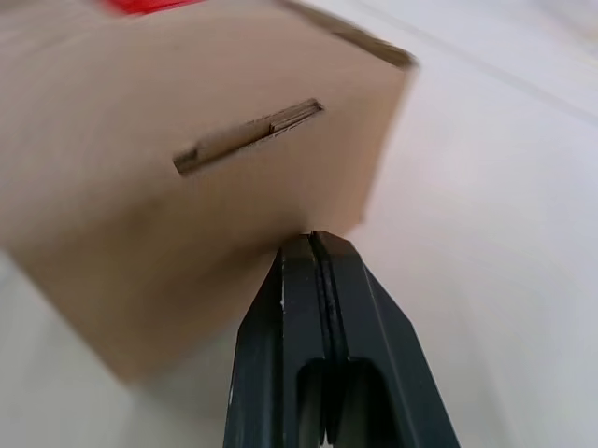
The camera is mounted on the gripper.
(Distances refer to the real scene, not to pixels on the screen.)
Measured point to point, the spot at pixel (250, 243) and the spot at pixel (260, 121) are 2.7 centimeters apart.
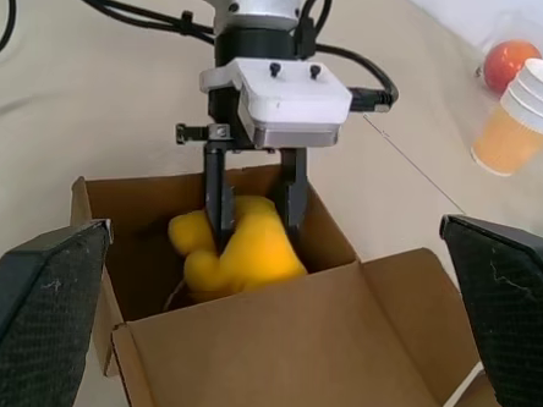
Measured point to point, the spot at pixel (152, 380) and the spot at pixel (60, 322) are 13.9 centimeters apart.
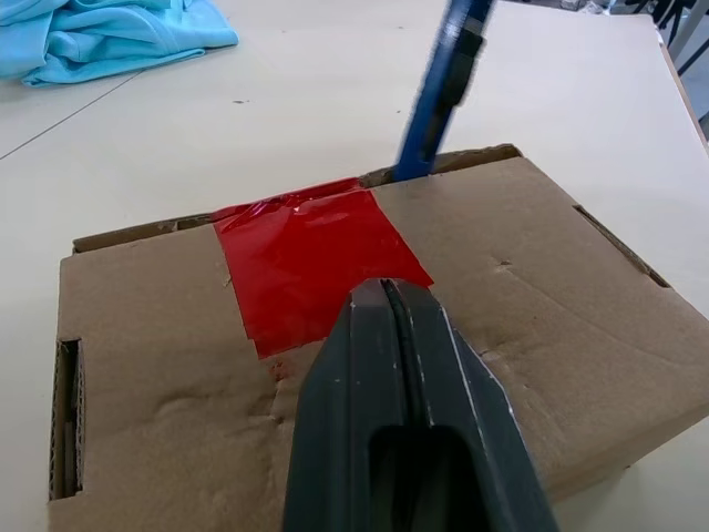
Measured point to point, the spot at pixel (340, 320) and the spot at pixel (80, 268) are 7.3 centimeters apart.
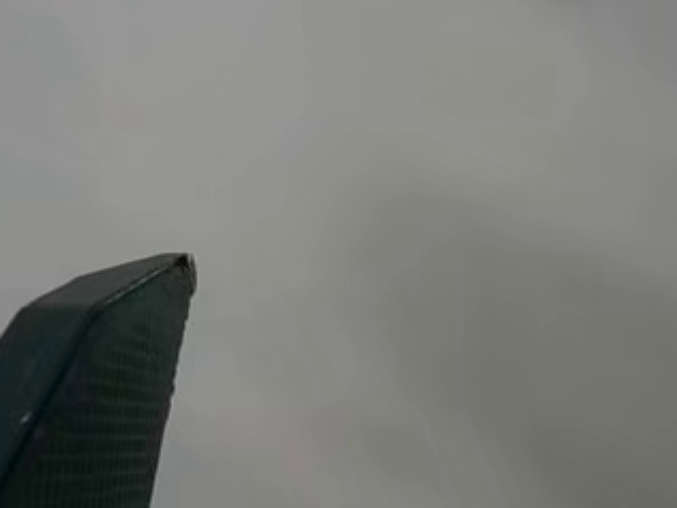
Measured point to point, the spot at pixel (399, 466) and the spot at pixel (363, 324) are 2.6 centimeters apart.
